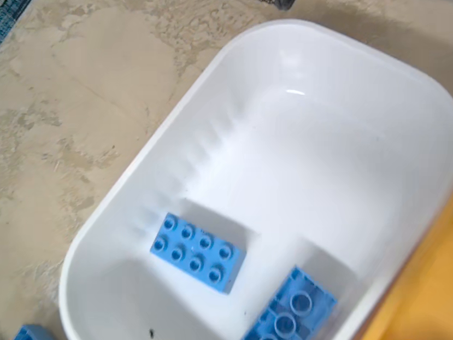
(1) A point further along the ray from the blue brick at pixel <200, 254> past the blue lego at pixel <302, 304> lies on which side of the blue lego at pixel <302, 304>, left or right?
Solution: right
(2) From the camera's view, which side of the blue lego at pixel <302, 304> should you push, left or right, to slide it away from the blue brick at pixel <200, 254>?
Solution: left
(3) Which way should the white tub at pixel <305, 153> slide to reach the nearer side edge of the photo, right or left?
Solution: right
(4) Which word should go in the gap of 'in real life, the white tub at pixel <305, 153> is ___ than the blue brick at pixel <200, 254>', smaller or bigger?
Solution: bigger
